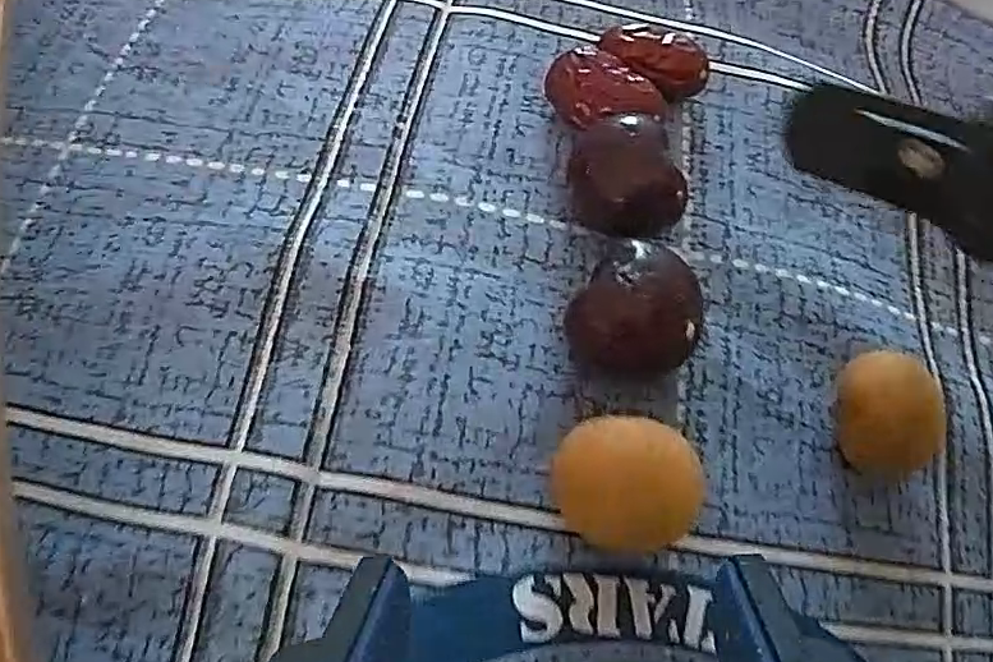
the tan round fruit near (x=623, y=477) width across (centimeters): 2.8
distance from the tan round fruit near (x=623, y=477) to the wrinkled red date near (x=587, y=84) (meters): 0.100
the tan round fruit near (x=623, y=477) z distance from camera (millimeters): 137
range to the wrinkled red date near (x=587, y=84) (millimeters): 183
